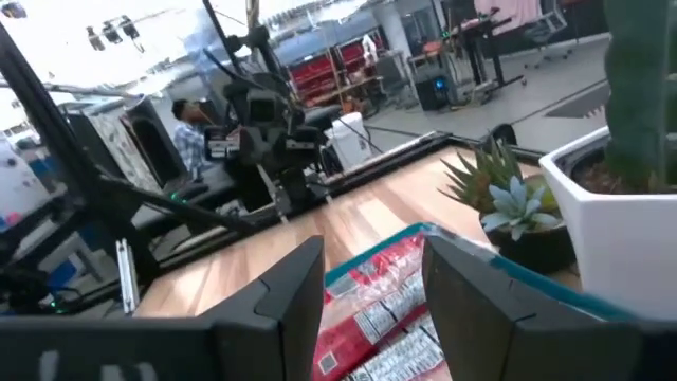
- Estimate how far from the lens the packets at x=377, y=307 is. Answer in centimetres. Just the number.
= 29.8
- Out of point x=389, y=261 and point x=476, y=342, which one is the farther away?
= point x=389, y=261
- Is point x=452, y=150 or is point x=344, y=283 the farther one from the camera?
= point x=452, y=150
